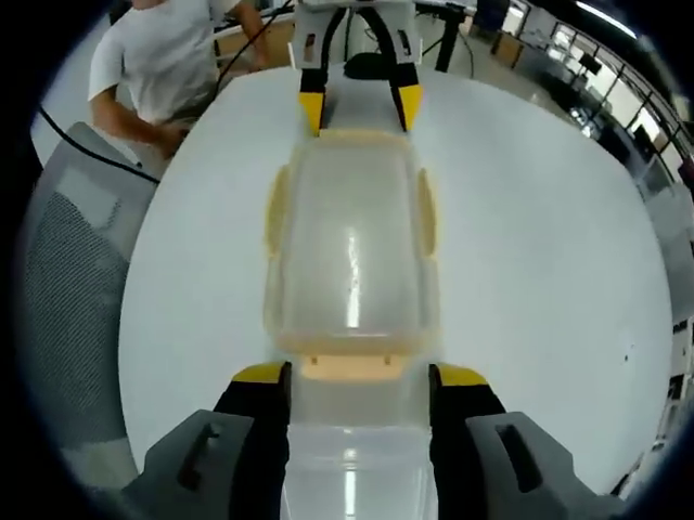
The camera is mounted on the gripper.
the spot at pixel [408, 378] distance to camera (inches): 4.9
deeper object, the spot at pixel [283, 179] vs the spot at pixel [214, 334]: spot at pixel [283, 179]
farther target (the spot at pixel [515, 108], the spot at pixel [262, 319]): spot at pixel [515, 108]
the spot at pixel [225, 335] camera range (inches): 5.1
